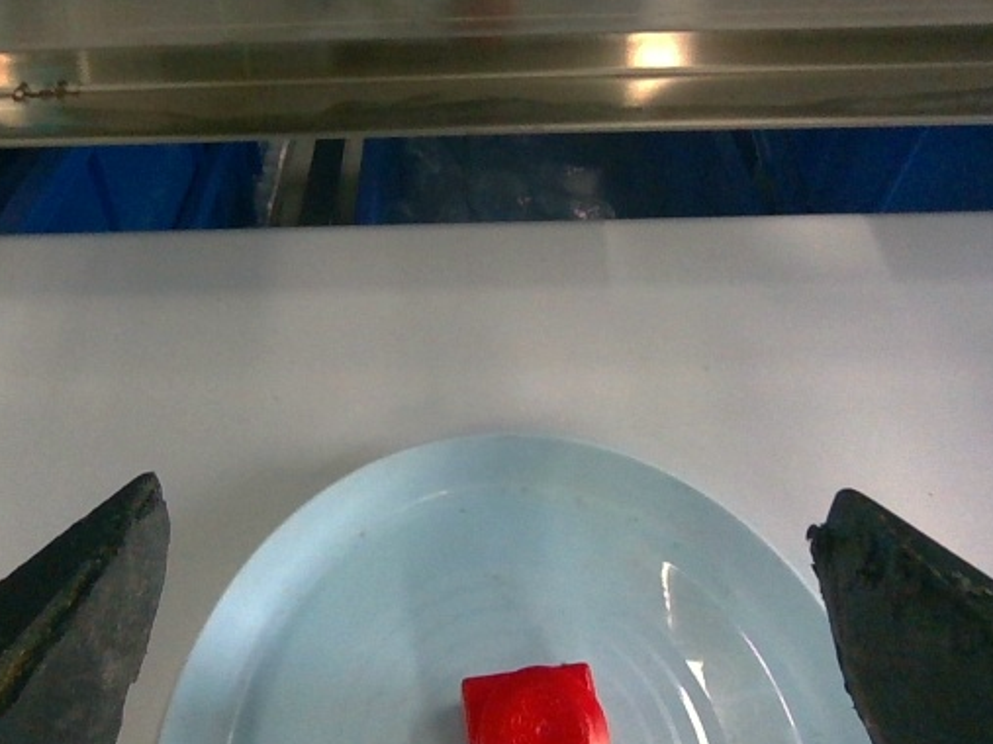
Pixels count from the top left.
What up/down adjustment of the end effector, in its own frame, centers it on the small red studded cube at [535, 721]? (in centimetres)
down: 8.6 centimetres

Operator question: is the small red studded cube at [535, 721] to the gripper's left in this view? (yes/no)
no

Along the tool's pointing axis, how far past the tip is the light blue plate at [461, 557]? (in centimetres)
9.6 centimetres

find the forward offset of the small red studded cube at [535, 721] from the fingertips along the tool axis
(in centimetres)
2.6 centimetres

